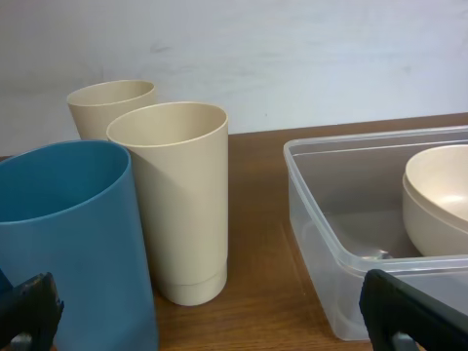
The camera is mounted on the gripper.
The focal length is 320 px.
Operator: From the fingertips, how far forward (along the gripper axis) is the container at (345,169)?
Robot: 25.8 cm from the fingertips.
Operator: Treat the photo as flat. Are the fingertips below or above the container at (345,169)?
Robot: The fingertips appear below the container at (345,169) in the photo.
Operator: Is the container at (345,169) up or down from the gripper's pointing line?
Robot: The gripper should go down.
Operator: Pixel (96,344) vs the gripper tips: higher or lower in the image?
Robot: In the image, pixel (96,344) appears lower than the gripper tips.
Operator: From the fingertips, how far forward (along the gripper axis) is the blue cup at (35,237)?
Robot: 5.9 cm from the fingertips.
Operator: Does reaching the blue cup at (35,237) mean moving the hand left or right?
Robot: It's left for the blue cup at (35,237).
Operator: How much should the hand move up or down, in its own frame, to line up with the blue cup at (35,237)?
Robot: Move the gripper 2.6 cm down.
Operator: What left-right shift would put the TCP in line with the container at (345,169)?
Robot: Estimate: 15.0 cm to the right.
